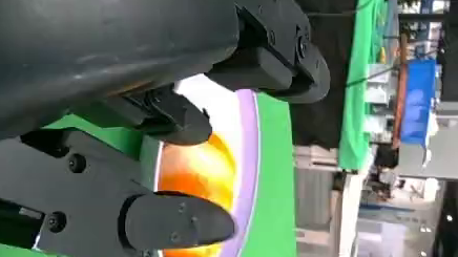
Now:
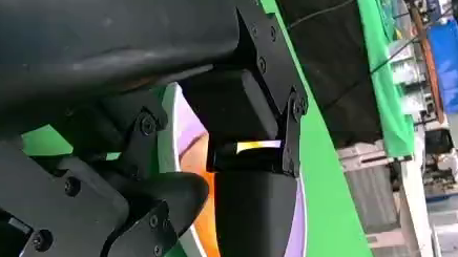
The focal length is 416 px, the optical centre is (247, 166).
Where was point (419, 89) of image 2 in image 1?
[384, 110]
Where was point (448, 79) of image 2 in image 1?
[411, 112]
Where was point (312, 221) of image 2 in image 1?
[254, 218]
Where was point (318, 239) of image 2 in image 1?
[254, 235]
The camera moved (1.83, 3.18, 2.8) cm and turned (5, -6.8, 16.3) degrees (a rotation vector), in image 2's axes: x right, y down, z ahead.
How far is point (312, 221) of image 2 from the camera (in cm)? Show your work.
Match in image 1: (254, 218)
Lens distortion: small
Without the rotation = (254, 218) rotated by (-5, 6.8, -16.3) degrees = (324, 244)
Shift in y = 244 − 221 = 23 px
Pixels from centre = 244 − 166 = 78 px
Depth = (focal length × move down − pixels from centre × move ahead) / shift = (416 × 3.18 − 78 × 2.8) / 23 = (1322.88 − 218.4) / 23 = 1104.48 / 23 = 48.0 cm
